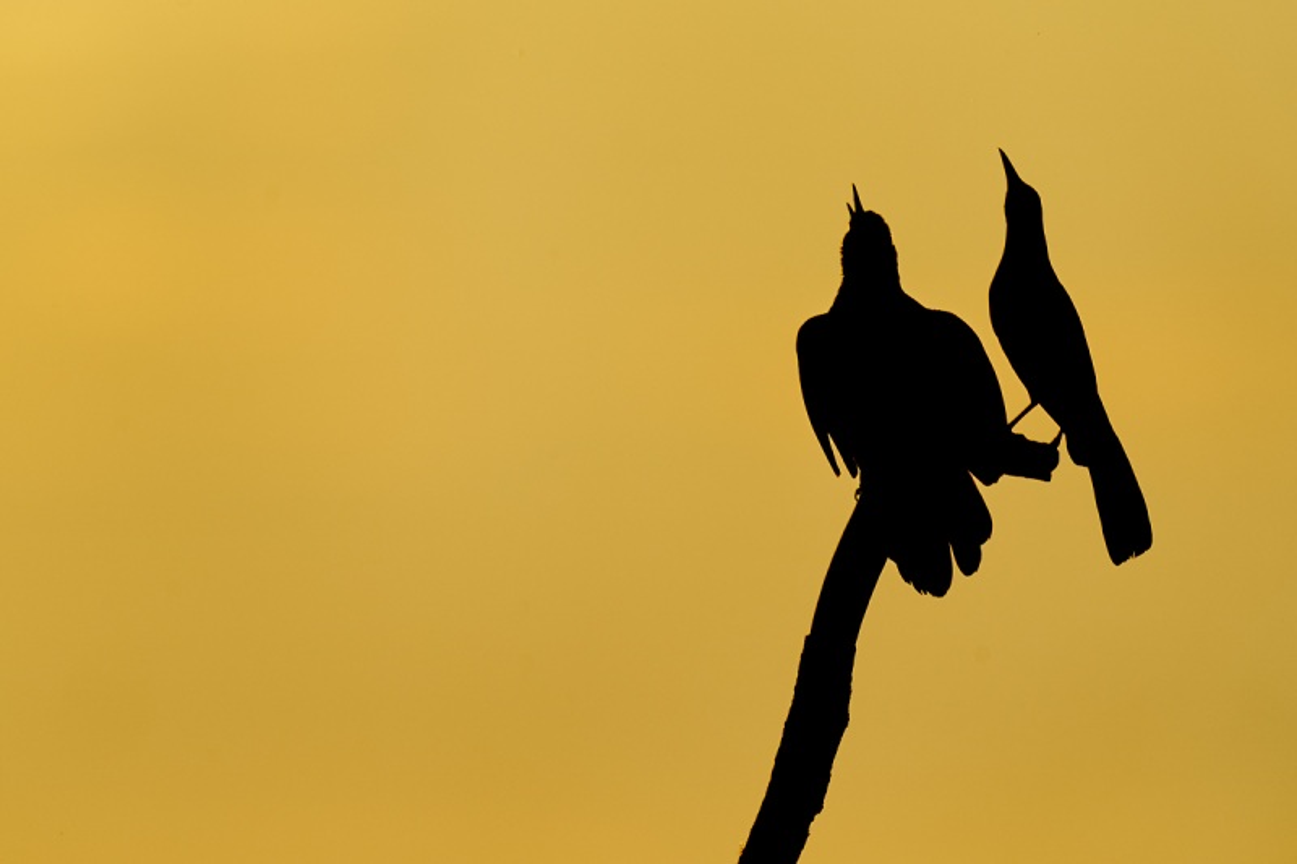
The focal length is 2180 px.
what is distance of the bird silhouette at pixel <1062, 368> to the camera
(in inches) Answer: ~56.1in
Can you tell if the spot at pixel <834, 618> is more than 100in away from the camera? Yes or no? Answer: no
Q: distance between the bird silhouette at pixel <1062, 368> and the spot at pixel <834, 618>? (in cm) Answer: ~27.2cm
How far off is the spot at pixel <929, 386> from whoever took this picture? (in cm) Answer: ~136.3cm
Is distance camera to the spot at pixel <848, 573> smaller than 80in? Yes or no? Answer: yes
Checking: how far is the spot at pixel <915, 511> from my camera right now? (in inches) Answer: ~53.1in
